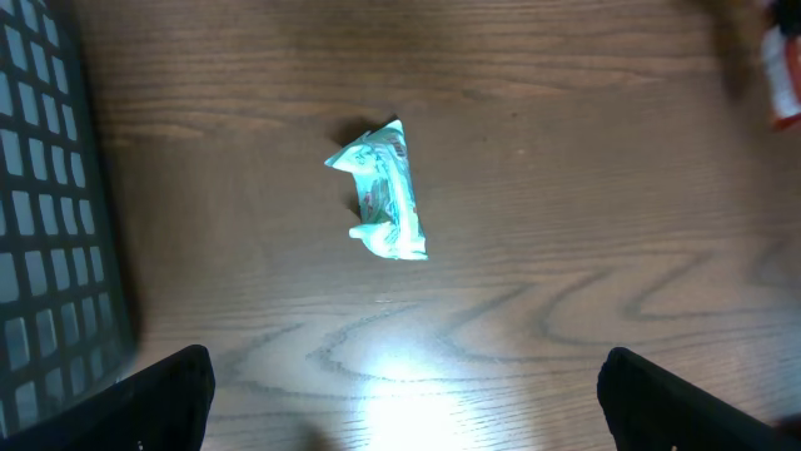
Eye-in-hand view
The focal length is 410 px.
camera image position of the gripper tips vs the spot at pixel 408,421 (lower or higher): Higher.
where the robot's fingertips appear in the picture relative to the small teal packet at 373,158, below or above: Below.
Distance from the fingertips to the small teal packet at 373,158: 0.284 metres.
